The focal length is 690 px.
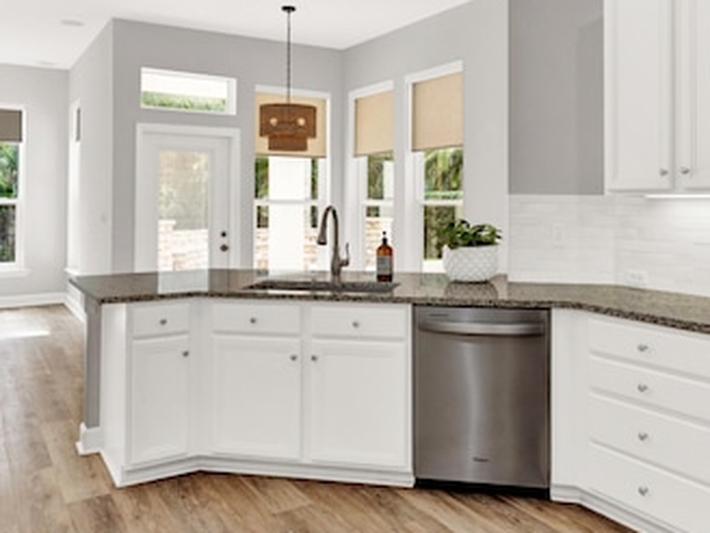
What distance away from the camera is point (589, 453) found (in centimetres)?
300

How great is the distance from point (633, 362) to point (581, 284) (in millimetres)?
847

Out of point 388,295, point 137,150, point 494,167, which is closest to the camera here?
point 388,295

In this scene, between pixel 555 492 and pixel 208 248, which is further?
pixel 208 248

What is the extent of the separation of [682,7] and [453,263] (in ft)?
5.36

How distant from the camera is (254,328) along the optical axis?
3.40 m

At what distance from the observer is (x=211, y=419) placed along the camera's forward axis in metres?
3.50

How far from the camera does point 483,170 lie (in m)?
5.57

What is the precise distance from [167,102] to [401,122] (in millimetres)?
2289

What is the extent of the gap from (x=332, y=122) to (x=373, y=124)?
0.65 m

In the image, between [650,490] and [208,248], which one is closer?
[650,490]

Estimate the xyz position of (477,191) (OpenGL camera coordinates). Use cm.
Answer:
(102, 63, -567)

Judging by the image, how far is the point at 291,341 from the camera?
336 centimetres

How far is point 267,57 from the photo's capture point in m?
7.17

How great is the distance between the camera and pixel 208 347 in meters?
3.45

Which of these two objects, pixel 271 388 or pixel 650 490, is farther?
pixel 271 388

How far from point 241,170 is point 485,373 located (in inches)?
181

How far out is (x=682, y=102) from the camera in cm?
280

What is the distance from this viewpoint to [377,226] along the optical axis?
7.21 m

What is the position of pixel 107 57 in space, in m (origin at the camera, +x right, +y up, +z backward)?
(-2.36, 2.01, -6.64)

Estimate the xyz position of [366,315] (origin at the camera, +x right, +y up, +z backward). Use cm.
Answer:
(6, -22, -326)

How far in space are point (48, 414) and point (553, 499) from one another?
10.3 ft

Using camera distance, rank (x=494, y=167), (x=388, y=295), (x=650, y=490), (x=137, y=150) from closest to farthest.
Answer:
(x=650, y=490) < (x=388, y=295) < (x=494, y=167) < (x=137, y=150)
